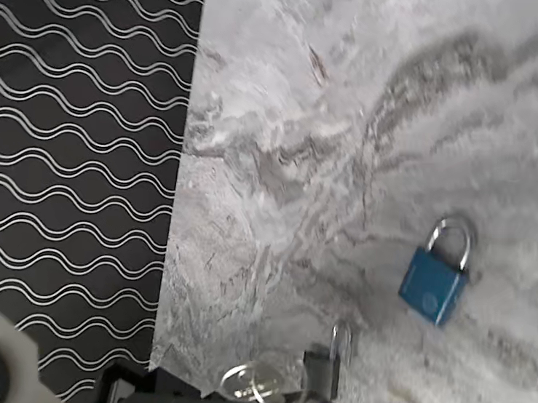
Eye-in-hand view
### Give your best guess for how wide the blue padlock is. A rough figure will do. Reply in plain English.
That'd be about 4 centimeters.

### How much does the blue padlock measure along its longest side? A rough figure will do. Reply in plain English.
My estimate is 6 centimeters.

